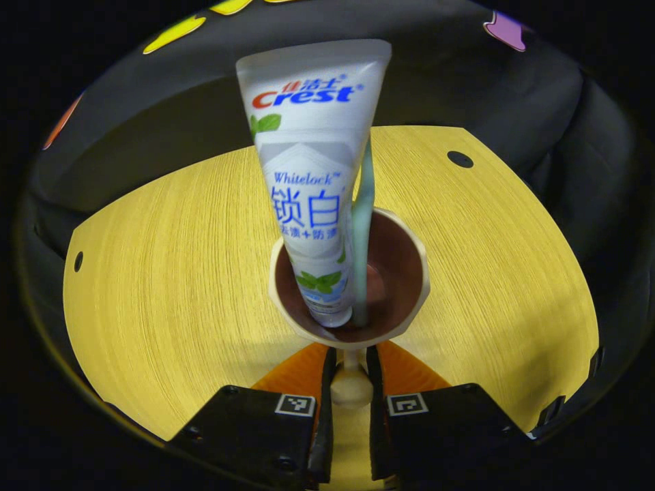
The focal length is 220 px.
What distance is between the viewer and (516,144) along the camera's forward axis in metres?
0.398

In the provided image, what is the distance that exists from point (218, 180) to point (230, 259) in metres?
0.169

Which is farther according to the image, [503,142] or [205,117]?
[503,142]

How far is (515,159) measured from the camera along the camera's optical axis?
1.518 ft

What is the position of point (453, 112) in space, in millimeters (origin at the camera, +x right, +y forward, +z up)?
(256, 327, 330)

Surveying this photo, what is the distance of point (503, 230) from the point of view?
0.801 feet

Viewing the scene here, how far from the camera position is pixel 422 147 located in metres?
0.332

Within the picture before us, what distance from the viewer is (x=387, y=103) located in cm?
30.8

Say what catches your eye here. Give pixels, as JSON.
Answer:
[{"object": "toothpaste", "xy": [314, 170]}, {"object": "cream handle", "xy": [351, 387]}, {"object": "desktop", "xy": [179, 273]}, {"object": "toothbrush", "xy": [363, 218]}, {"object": "cup", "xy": [417, 273]}]

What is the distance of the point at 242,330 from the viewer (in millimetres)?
207

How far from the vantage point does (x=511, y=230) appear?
9.59 inches

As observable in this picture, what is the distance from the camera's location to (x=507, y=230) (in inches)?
9.60

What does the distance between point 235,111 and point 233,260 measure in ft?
0.882

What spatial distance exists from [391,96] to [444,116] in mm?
143

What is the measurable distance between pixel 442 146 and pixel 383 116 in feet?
0.430

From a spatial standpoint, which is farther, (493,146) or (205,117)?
(493,146)

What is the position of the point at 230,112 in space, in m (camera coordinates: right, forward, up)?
(-0.167, 0.267, 0.244)
